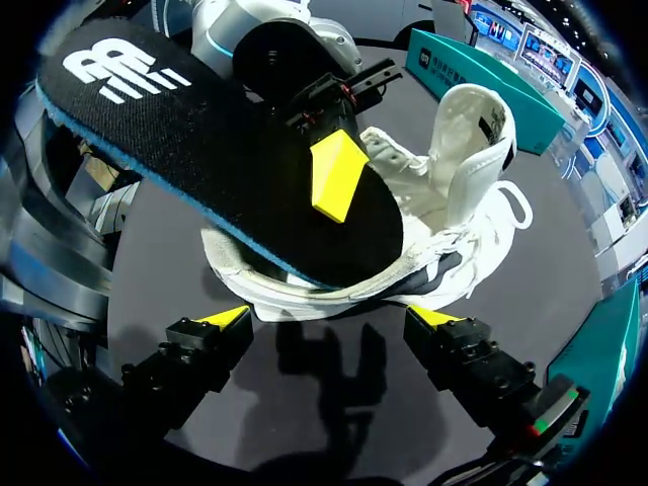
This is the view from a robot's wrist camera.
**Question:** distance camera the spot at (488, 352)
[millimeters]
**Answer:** roughly 54mm

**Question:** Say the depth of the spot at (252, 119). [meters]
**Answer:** roughly 0.080m

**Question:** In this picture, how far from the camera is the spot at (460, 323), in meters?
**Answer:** roughly 0.075m

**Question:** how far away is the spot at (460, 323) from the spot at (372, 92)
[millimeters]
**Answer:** roughly 153mm

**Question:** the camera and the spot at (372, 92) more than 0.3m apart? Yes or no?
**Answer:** no

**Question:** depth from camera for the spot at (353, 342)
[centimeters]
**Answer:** roughly 17.4cm

